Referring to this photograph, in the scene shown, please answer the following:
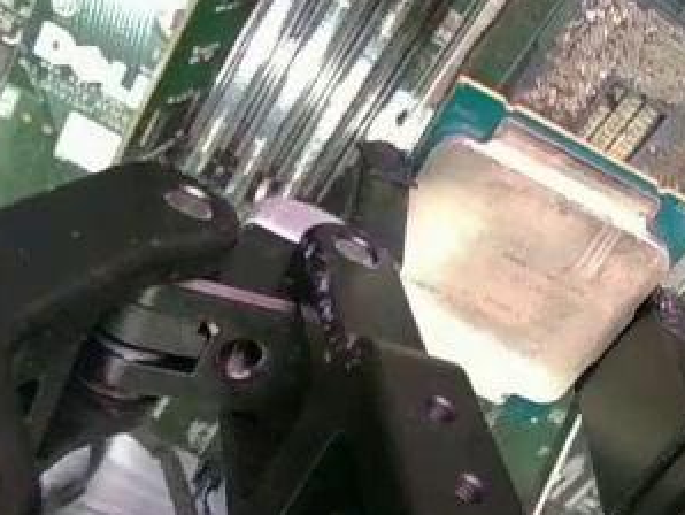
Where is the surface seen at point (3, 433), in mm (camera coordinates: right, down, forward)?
(-24, 13, 68)

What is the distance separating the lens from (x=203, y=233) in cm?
10.4

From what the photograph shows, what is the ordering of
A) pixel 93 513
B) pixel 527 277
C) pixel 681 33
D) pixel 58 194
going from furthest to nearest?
pixel 93 513
pixel 681 33
pixel 527 277
pixel 58 194

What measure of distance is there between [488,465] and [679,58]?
0.127m

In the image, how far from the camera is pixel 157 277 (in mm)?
98

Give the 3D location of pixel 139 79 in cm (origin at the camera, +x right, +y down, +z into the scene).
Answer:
(-4.3, -3.8, 20.5)

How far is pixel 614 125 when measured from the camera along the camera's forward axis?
18.8 centimetres

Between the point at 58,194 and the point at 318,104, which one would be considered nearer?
the point at 58,194

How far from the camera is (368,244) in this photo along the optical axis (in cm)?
11.9

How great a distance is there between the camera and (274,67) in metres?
0.196

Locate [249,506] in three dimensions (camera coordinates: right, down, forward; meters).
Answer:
(-0.010, 0.027, 0.100)

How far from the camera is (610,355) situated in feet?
0.484

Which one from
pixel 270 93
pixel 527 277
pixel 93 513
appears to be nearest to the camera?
pixel 527 277

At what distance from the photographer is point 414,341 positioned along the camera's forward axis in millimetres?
101

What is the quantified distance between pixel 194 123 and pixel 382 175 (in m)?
0.079

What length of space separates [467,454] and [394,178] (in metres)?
0.062

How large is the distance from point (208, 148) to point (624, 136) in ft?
0.295

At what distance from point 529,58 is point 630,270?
6.3 centimetres

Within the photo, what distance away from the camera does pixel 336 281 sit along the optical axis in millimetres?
107

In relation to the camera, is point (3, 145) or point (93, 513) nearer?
point (3, 145)

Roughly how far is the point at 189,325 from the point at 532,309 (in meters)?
0.064

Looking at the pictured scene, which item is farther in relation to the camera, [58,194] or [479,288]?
[479,288]

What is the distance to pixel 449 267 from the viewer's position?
14.4cm
